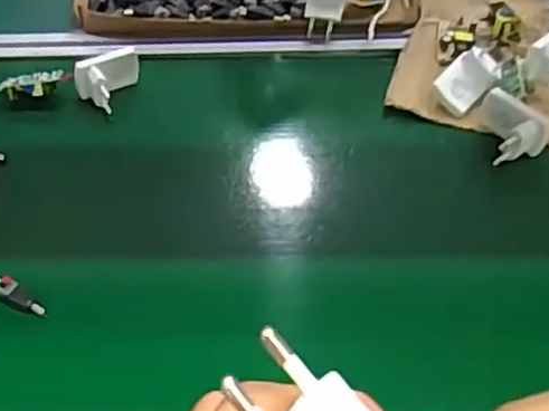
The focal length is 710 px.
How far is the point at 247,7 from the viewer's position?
75.6 cm

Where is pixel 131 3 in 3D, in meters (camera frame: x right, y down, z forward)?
(-0.146, -0.205, 0.724)

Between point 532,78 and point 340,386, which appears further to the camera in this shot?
point 532,78

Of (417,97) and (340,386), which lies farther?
(417,97)

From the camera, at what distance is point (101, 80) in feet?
2.087

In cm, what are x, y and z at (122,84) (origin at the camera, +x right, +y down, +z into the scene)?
(-14.5, -11.5, 67.2)

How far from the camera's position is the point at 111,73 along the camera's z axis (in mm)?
659

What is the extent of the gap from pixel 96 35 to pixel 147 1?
0.062 m

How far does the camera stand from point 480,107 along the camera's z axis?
26.10 inches

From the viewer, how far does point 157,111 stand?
0.720 meters

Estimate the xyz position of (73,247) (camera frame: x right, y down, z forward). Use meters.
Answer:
(-0.202, 0.042, 0.696)

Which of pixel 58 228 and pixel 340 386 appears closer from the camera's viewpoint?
pixel 340 386

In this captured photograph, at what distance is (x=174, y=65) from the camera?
2.362 feet

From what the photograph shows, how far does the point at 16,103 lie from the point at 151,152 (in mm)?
144

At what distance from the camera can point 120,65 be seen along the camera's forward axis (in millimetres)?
661

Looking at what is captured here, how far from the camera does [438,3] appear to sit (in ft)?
2.646

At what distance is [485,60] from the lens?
67.3 cm

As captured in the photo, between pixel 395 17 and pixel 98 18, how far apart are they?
30.4 cm

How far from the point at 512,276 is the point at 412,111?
326 millimetres

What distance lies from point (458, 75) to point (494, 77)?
0.100 feet

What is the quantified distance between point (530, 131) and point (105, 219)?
1.308 ft
